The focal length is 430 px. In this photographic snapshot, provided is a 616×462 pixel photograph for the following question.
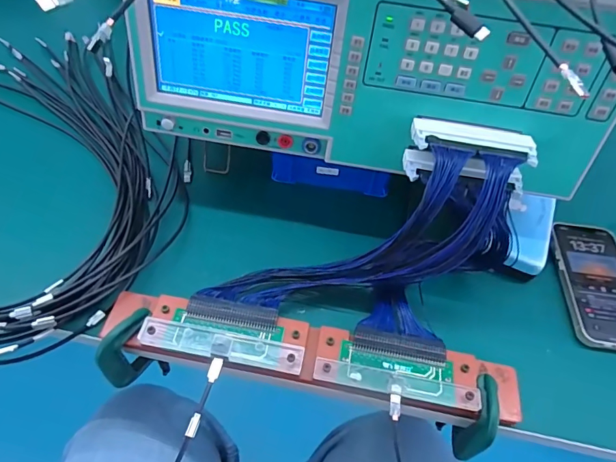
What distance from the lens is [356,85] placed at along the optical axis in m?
0.37

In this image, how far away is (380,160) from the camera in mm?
407

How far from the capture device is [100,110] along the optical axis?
55.9cm

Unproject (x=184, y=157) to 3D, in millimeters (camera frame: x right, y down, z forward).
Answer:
(-149, -89, 522)

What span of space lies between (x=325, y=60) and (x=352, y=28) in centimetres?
3.5

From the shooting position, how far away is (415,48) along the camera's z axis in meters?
0.34

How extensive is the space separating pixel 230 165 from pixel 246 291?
0.588ft

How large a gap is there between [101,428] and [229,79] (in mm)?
378

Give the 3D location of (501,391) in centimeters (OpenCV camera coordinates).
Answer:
(17.1, 14.2, 38.0)

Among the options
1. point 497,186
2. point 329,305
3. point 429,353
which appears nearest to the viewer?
point 497,186

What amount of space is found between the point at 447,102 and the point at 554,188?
13.5 cm

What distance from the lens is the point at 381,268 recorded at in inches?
15.38

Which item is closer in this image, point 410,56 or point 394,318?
point 410,56

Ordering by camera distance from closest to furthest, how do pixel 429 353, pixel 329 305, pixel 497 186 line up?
pixel 497 186 < pixel 429 353 < pixel 329 305

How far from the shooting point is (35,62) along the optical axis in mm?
599

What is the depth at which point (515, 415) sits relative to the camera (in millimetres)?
362

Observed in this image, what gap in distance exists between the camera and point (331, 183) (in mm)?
503

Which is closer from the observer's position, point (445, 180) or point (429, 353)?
point (445, 180)

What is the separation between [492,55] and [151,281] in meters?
0.37

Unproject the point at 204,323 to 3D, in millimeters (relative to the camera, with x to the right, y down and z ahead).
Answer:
(-91, 82, 380)

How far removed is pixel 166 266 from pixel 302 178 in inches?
7.04

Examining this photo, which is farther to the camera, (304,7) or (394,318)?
(394,318)

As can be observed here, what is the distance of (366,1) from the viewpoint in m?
0.33
